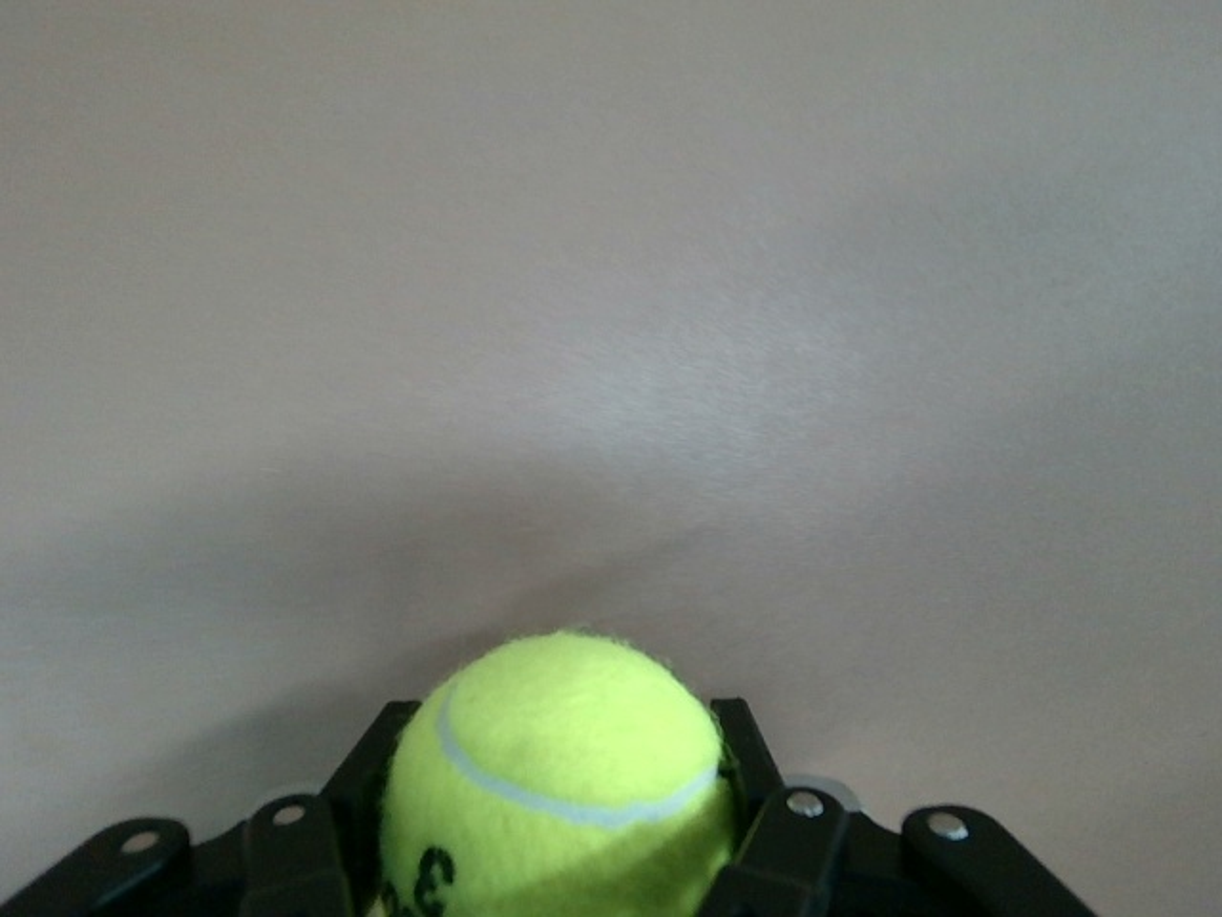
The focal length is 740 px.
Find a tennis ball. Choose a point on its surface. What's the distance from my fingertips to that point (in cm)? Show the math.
Where the fingertips would meet: at (566, 730), depth ~ 16.4 cm
Tennis ball: at (554, 784), depth ~ 11.4 cm
Ahead = object depth - fingertip depth = 11.4 - 16.4 = -5.0 cm
Right of the fingertips ~ 0.1 cm
Down from the fingertips ~ -1.0 cm
Total distance = sqrt(ahead**2 + right**2 + down**2) = sqrt((-5.0)**2 + 0.1**2 + (-1.0)**2) = 5.1 cm
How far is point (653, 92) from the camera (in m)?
0.202
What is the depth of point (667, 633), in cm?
19.8
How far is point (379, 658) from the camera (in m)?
0.192
